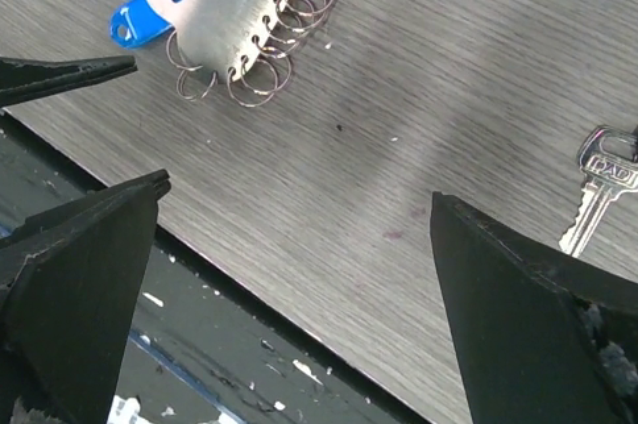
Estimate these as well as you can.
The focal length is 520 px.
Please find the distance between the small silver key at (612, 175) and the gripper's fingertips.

Approx. 12.4 centimetres.

